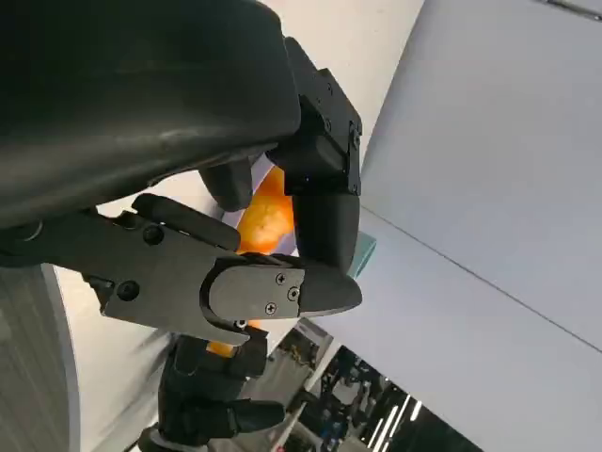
camera range to the surface at [550, 413] (centimeters) ... 64.3
less depth (the surface at [479, 274] vs the surface at [272, 410]) ... surface at [272, 410]
the surface at [261, 409] depth value (centimeters) ... 36.9
proximity winner the surface at [537, 41] vs the surface at [529, 387] ... surface at [537, 41]
the surface at [533, 305] depth value (centimeters) ... 60.7
the surface at [533, 305] distance from the surface at [272, 410] (centimeters) ... 47.7
